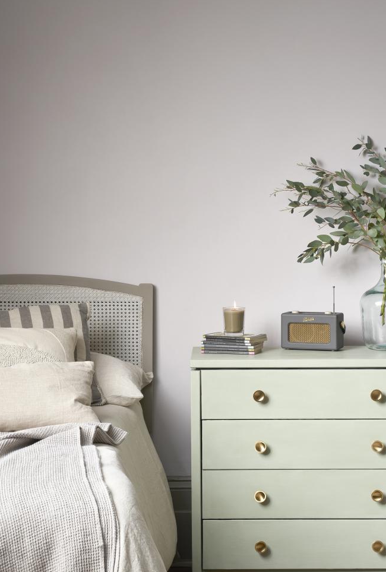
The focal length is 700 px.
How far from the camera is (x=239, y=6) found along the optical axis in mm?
2718

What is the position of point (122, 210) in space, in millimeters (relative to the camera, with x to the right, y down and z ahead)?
(-270, -289, 2749)

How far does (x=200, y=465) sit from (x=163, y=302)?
706 mm

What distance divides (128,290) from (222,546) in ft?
3.33

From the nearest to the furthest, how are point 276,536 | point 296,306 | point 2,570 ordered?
1. point 2,570
2. point 276,536
3. point 296,306

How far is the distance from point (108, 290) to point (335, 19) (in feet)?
4.38

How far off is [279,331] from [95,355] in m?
0.71

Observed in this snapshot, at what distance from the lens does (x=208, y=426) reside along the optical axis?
90.3 inches

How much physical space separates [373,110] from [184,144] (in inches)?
28.7

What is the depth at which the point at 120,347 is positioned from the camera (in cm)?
272

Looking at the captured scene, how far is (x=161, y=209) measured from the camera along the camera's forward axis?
274cm

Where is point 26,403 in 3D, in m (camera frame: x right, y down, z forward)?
(-0.47, 0.33, 1.97)

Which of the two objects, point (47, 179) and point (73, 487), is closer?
point (73, 487)

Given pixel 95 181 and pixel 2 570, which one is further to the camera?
pixel 95 181

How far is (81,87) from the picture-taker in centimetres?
276

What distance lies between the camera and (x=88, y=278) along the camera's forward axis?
8.99 ft

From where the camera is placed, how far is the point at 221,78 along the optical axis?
273cm

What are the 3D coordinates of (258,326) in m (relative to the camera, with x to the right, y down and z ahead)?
(0.25, 0.16, 2.72)

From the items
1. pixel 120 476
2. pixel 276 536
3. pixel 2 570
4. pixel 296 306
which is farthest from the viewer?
pixel 296 306

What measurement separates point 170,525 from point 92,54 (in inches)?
69.5

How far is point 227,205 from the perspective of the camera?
2724 millimetres

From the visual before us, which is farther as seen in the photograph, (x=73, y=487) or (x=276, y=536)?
(x=276, y=536)

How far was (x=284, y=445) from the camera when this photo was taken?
7.45 feet
